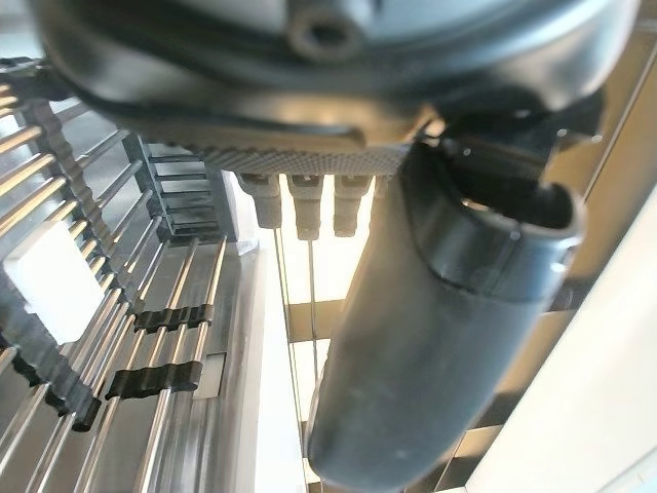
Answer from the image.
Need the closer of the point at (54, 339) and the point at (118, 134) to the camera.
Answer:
The point at (54, 339)
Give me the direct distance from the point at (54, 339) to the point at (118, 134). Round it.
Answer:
20 cm
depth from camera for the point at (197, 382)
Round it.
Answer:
24 cm
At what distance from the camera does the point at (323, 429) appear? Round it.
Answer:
8 cm
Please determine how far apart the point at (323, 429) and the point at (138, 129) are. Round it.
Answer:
8 cm
